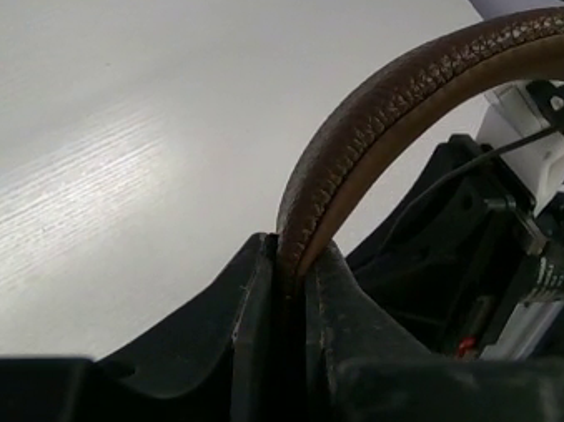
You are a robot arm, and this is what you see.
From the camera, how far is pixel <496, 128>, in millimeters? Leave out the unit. 298
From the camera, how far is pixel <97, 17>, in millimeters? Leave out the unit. 557
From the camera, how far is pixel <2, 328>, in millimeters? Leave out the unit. 446
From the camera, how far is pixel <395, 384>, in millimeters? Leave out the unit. 33
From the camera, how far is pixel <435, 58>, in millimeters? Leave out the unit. 125
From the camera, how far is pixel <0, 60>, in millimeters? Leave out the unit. 507
